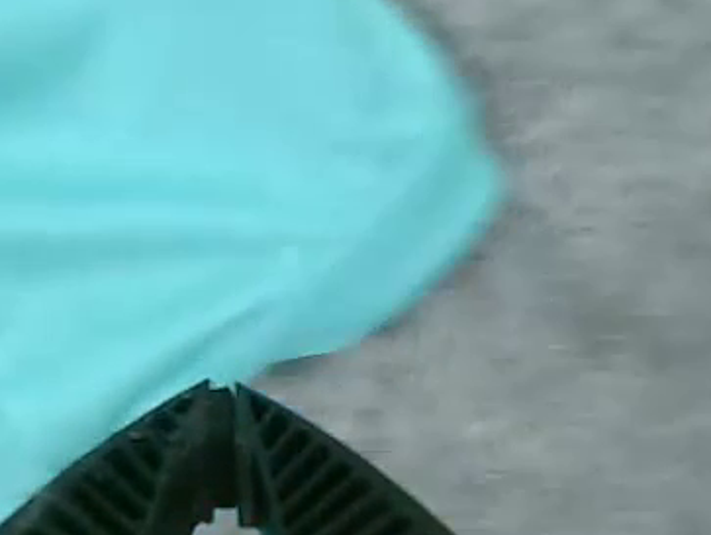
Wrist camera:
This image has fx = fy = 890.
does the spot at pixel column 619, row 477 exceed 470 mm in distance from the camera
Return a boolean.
false

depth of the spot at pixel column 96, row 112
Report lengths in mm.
approximately 190 mm

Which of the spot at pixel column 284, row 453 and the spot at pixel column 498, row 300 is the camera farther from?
the spot at pixel column 498, row 300

